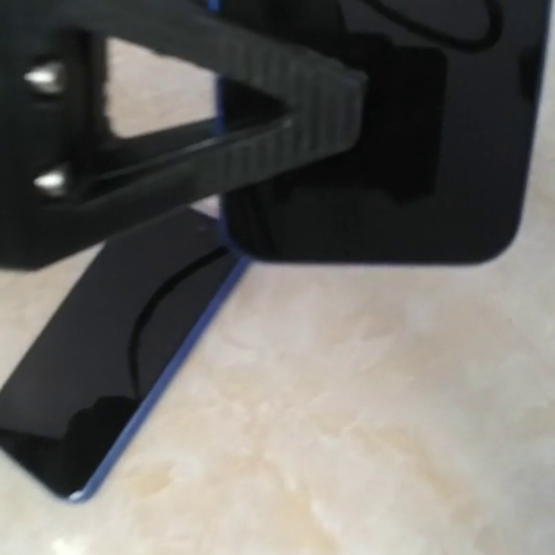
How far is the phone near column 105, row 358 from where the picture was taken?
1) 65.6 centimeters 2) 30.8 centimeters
2
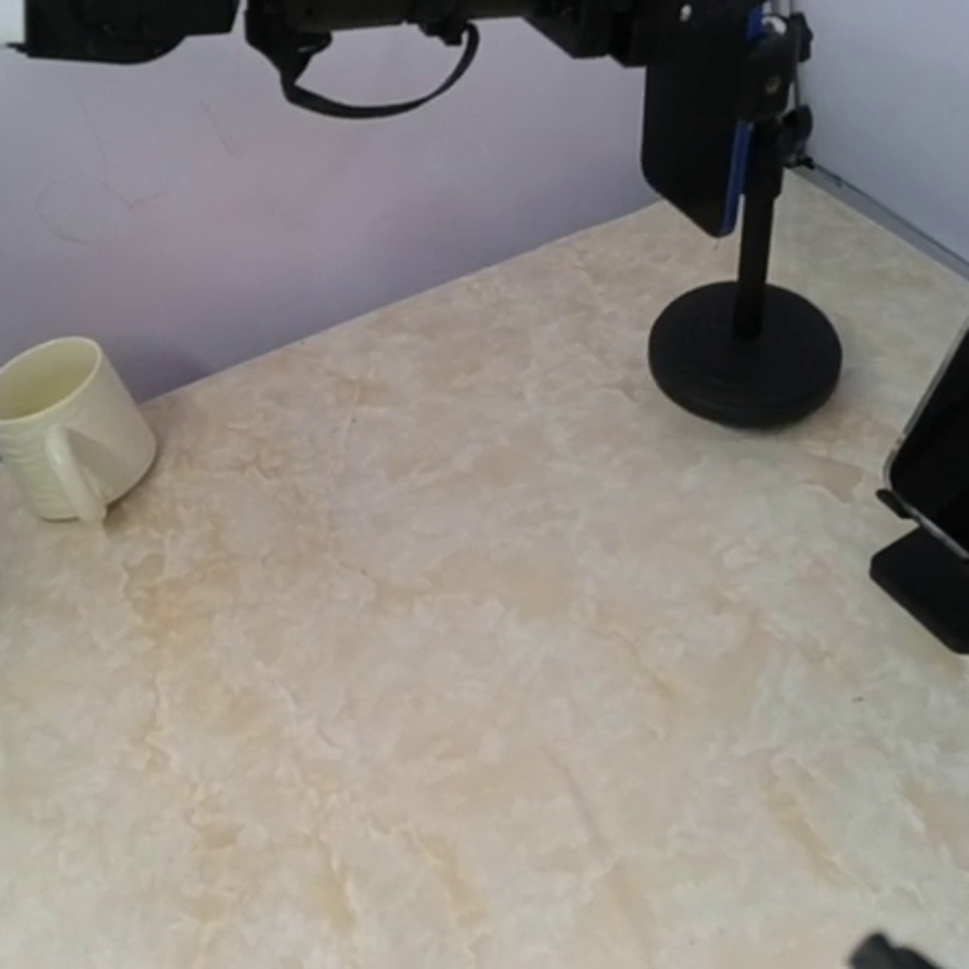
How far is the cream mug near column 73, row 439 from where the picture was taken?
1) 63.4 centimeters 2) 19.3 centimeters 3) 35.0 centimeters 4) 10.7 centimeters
1
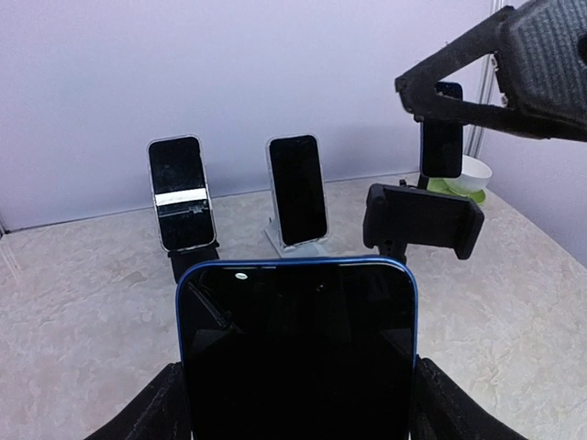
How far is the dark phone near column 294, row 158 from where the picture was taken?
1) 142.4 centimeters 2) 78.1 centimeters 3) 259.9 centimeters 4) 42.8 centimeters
4
